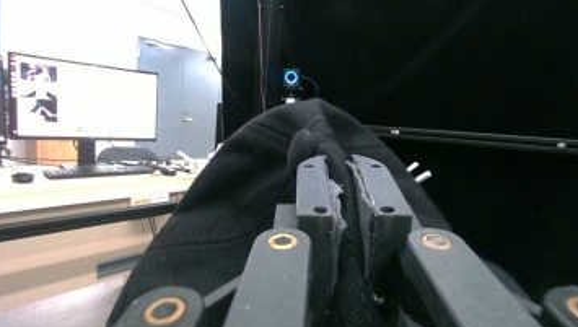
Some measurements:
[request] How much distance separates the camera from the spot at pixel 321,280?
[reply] 0.09 m.
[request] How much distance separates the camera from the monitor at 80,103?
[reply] 1.59 m.
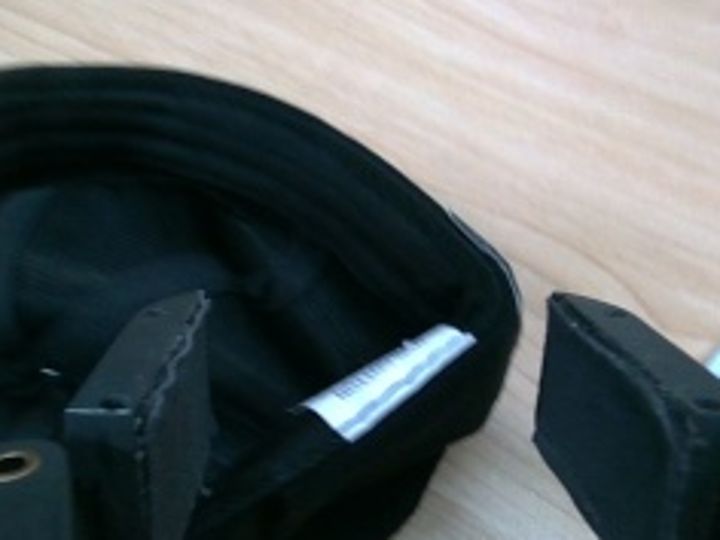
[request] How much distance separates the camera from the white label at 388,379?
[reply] 0.11 m.
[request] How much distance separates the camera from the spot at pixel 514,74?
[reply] 0.24 m.
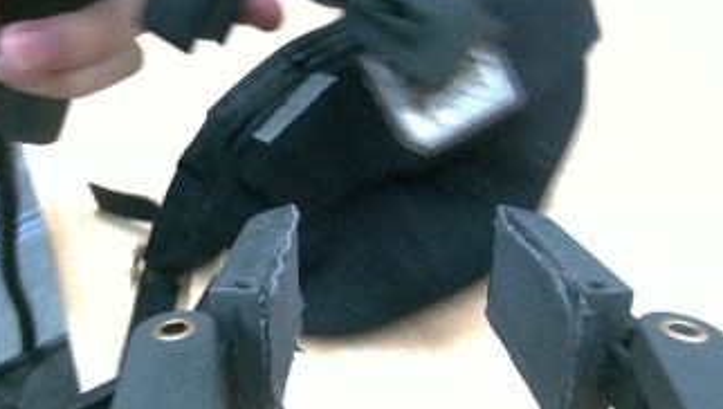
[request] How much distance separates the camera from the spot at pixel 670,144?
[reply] 0.28 m.
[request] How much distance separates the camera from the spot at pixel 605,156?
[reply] 0.28 m.
